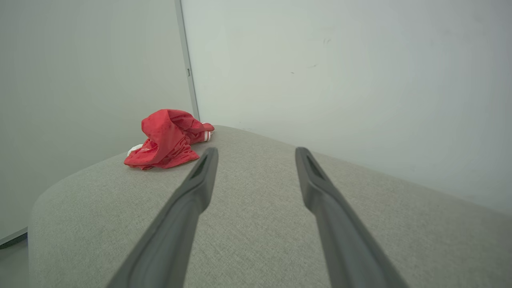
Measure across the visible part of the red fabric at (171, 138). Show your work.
Real span ≈ 12.7 cm
Edges: (159, 166), (184, 111)
Span in the image = √((184 − 159)² + (166 − 111)²) = 60 px
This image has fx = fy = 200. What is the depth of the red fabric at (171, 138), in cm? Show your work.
Distance = focal length × real span ÷ span in the image = 200 × 12.7 ÷ 60 = 42.3 cm
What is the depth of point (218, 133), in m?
0.59
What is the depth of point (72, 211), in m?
0.31
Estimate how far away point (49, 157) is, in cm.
68.3
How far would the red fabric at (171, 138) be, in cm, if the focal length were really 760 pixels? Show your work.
Distance = focal length × real span ÷ span in the image = 760 × 12.7 ÷ 60 = 160.9 cm
